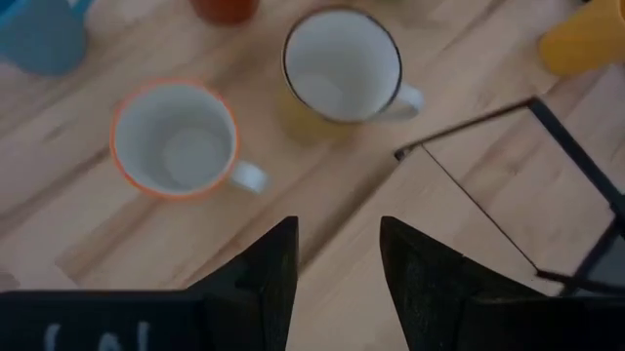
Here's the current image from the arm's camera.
Query: Is the white handle at (248, 175) still farther away than 170 millimeters along the line the tool tip is pointing? Answer yes or no.
Result: No.
Query: Tell me whether the pale mug at (328, 97) is above or below the gripper axis in the wrist view, and how far.
Result: 19 millimeters up.
Query: Which side of the fingers is the white mug at (187, 117) on, and how far over?
Result: 120 millimeters to the left.
Query: Give the vertical distance between the gripper's pointing direction and the white mug at (187, 117) in the hand-mounted camera view.
Result: 12 millimeters up.
Query: What distance separates the white mug at (187, 117) from the camera?
Result: 271 millimeters.
Query: Follow the gripper's pointing line: does it get within 30 millimeters of the white handle at (248, 175)? Answer yes or no.
Result: No.
Query: The pale mug at (328, 97) — how far ahead of the fingertips along the approach axis?
Result: 272 millimeters.
